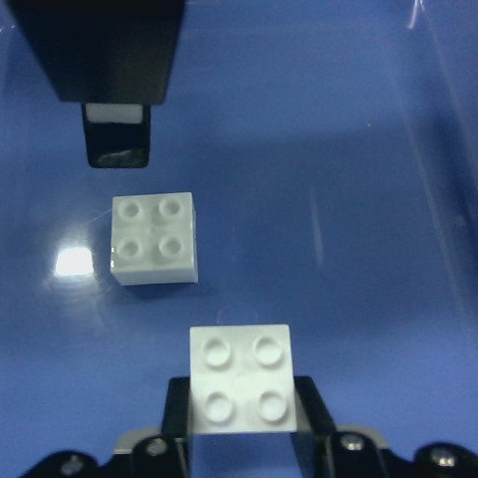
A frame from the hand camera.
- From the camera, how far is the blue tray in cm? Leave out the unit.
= 20.1
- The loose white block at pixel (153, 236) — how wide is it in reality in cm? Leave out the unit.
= 3.2
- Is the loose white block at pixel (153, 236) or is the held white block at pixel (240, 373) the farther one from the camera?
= loose white block
